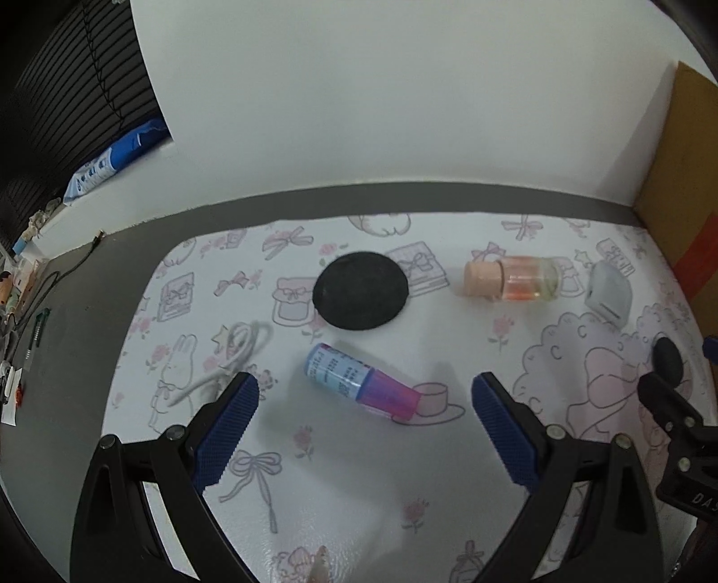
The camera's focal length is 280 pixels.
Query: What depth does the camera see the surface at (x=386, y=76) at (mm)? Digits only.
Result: 155
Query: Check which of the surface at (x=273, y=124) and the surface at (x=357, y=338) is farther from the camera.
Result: surface at (x=273, y=124)
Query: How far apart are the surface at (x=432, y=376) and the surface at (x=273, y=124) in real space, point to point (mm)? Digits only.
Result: 220
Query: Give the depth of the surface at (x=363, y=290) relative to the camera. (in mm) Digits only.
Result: 150
